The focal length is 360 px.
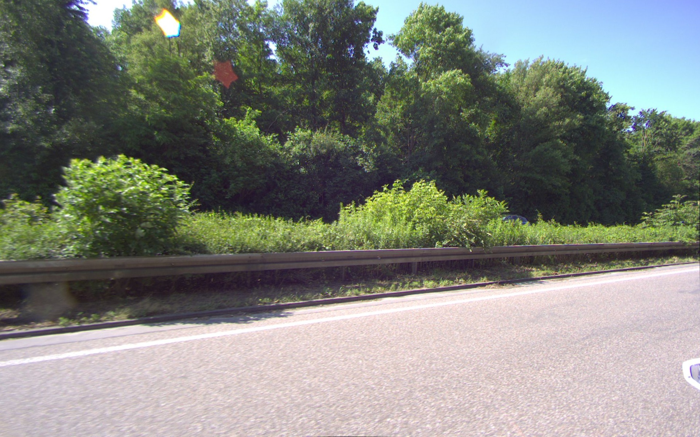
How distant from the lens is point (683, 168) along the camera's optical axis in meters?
55.6

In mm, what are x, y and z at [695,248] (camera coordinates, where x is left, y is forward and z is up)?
(-17166, 17988, -1334)

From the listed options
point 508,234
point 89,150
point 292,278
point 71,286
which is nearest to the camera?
point 71,286

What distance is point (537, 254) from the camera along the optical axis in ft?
37.3

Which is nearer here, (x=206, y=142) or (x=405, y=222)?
(x=405, y=222)

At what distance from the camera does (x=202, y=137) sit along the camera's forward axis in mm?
22488

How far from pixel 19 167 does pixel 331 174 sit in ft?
56.6

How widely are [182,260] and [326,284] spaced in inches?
104

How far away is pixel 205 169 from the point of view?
21.8 meters

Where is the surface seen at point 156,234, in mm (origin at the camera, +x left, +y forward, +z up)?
(2970, 5422, -195)

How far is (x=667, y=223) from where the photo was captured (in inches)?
754

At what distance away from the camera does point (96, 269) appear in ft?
16.9

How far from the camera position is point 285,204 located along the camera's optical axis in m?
24.3

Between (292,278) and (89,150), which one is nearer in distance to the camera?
(292,278)

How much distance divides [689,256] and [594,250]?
258 inches

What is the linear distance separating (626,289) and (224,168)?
2049 cm

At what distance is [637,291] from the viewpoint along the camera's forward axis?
25.6 ft

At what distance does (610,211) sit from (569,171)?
414 inches

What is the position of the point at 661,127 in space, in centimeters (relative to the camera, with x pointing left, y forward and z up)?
(-4372, 5089, 1273)

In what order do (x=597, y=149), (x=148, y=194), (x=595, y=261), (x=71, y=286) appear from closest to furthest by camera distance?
(x=71, y=286)
(x=148, y=194)
(x=595, y=261)
(x=597, y=149)

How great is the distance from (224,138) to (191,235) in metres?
20.2

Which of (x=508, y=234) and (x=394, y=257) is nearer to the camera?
(x=394, y=257)

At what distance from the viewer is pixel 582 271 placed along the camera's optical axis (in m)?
10.9
